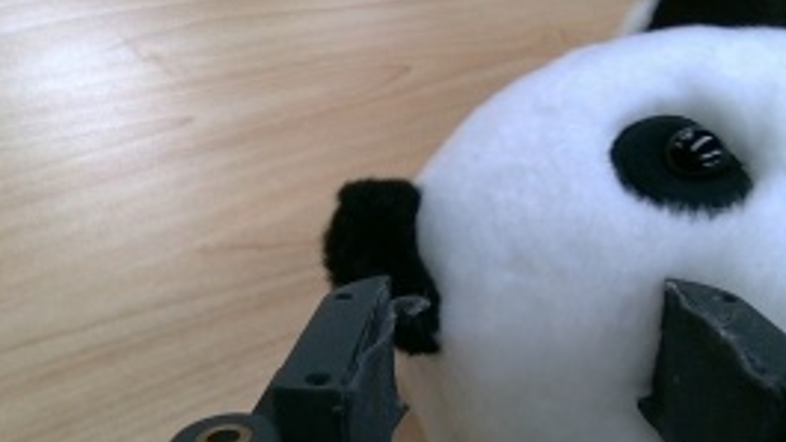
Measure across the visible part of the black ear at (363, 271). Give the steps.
Actual span ≈ 1.9 cm
Opposite edges: (330, 278), (420, 261)
Span in the image = √((420 - 330)² + (278 - 261)²) = 92 px
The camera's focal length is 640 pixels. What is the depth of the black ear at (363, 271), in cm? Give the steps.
Depth = focal length × actual span / span in the image = 640 × 1.9 / 92 = 13.2 cm
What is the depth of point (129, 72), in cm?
22.9
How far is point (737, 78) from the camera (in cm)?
12.7
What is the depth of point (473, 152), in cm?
13.6
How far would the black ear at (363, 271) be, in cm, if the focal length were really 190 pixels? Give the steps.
Depth = focal length × actual span / span in the image = 190 × 1.9 / 92 = 3.9 cm
